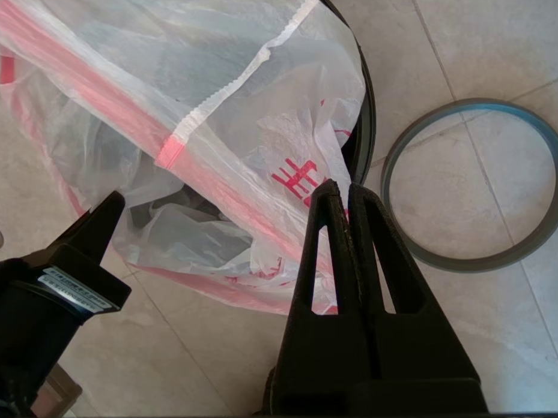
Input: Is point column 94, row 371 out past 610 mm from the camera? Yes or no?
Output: yes
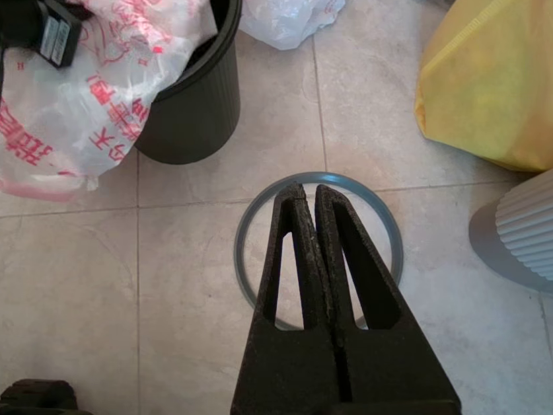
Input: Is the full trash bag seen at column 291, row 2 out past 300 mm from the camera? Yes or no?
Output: yes
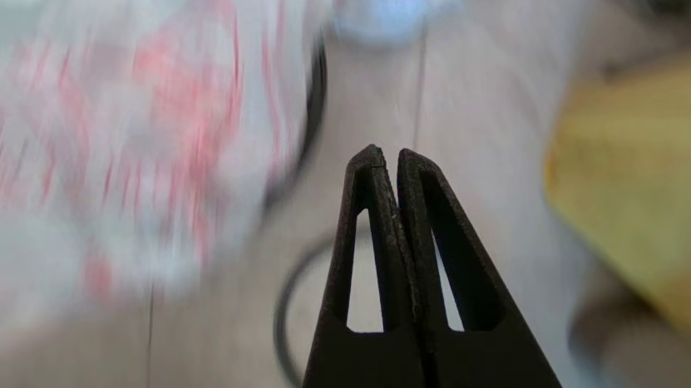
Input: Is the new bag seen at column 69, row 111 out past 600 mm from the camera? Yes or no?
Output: no
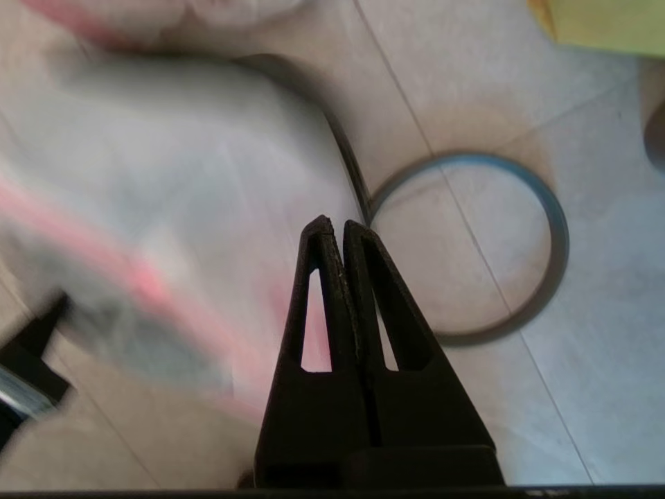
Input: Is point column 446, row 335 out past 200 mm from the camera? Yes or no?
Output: yes
